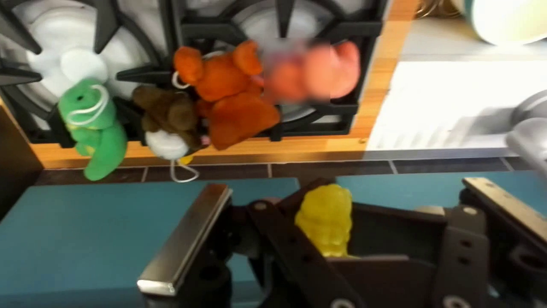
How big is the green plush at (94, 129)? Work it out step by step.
Physical size ≈ 7.5 cm
Endpoints: (77, 84), (111, 171)
Size in pixels = sqrt((111 - 77)^2 + (171 - 84)^2) = 93 px
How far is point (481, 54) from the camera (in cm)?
27.4
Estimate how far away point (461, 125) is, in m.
0.32
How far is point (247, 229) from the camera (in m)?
0.12
